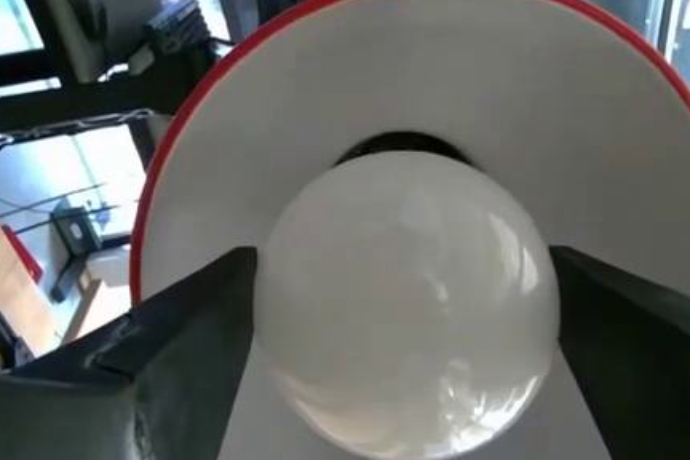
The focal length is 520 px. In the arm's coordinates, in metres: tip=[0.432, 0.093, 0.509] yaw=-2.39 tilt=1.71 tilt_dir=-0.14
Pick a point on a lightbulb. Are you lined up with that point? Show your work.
Lightbulb: pixel (403, 301)
Spot straight below the gripper: (406, 266)
Gap right in the image ≈ 0.008 m
Gap up in the image ≈ -0.019 m
Image right, in the arm's axes = (cos(yaw), sin(yaw)) = (cos(-2.39), sin(-2.39)) = (-0.731, -0.683)
Image up, in the arm's axes = (-sin(yaw), cos(yaw)) = (0.683, -0.731)
Move = gap right * image right + gap up * image up = 0.008 * (-0.731, -0.683) + (-0.019) * (0.683, -0.731) = (-0.019, 0.008) m
Target = tip + move = (0.432, 0.093) + (-0.019, 0.008) = (0.413, 0.101) m
Distance to move = sqrt((-0.019)^2 + 0.008^2) = 0.021 m
Lined up (within 0.02 m)? 0.021 >= 0.02, so no
